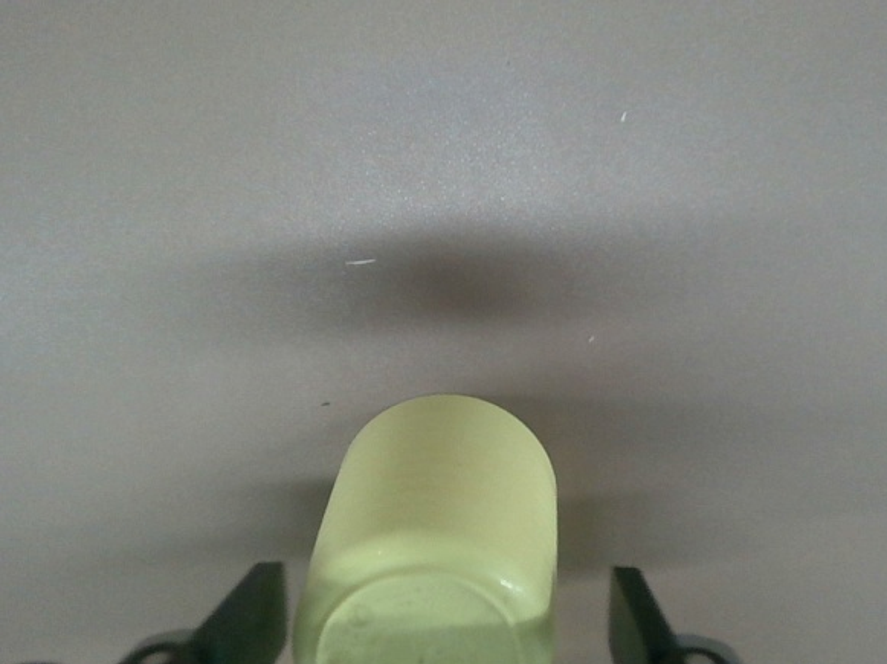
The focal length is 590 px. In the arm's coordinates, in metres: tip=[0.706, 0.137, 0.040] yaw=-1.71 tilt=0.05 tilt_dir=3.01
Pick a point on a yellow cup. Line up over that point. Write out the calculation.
Yellow cup: pixel (434, 573)
Spot straight below the gripper: (453, 583)
Error right in the image ≈ 0.000 m
Error up in the image ≈ 0.025 m
Image right, in the arm's axes = (cos(yaw), sin(yaw)) = (cos(-1.71), sin(-1.71)) = (-0.139, -0.990)
Image up, in the arm's axes = (-sin(yaw), cos(yaw)) = (0.990, -0.139)
Move = error right · image right + error up · image up = 0.000 · (-0.139, -0.990) + 0.025 · (0.990, -0.139) = (0.025, -0.003) m
Target = tip + move = (0.706, 0.137) + (0.025, -0.003) = (0.731, 0.134) m
Length of the move = √(0.025² + (-0.003)²) = 0.025 m
Lined up before the move (within 0.02 m)? 0.025 ≥ 0.02, so no
